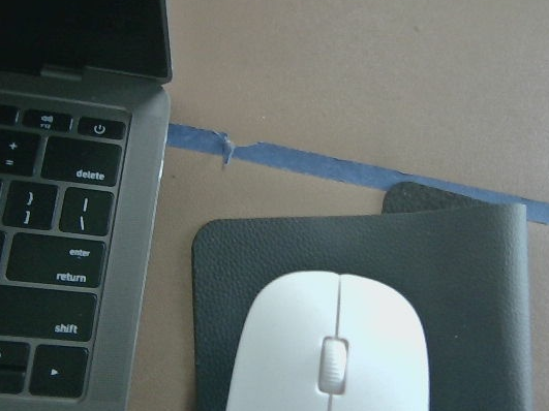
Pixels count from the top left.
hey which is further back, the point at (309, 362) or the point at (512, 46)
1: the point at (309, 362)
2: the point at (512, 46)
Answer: 2
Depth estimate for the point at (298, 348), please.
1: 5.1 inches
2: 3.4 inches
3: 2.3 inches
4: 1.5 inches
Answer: 1
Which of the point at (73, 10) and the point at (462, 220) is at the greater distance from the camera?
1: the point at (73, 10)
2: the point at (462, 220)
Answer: 2
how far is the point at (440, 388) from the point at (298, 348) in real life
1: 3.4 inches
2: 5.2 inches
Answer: 1
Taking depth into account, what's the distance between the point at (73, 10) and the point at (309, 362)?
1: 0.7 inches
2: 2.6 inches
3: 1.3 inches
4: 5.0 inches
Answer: 4
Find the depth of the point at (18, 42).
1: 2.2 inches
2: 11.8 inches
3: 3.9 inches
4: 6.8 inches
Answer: 4
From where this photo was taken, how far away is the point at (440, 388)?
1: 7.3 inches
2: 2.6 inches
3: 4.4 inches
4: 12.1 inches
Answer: 1
